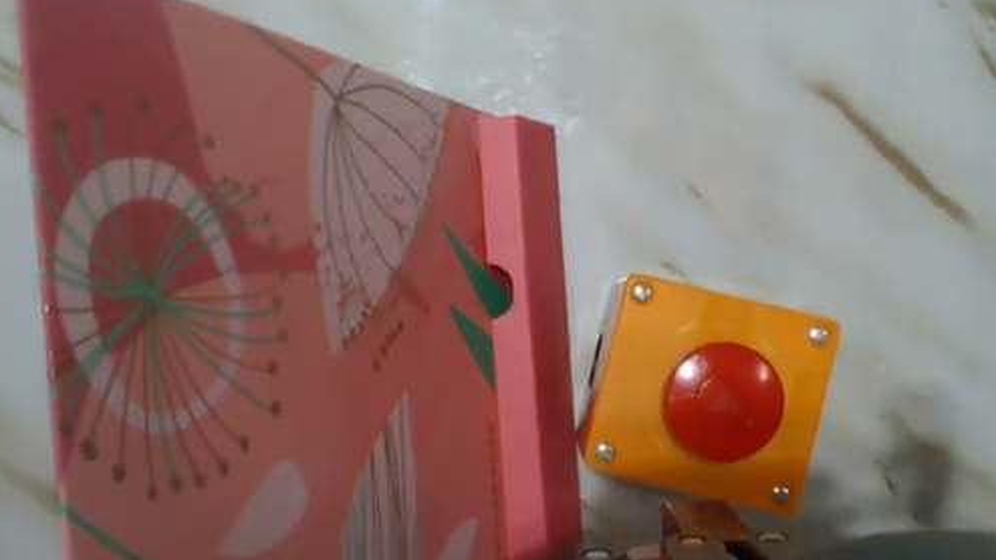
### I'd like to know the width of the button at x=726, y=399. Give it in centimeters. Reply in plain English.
The button at x=726, y=399 is roughly 3.8 cm across.

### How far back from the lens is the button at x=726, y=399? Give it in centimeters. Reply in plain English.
Measured from the camera, the button at x=726, y=399 is 30.3 cm away.

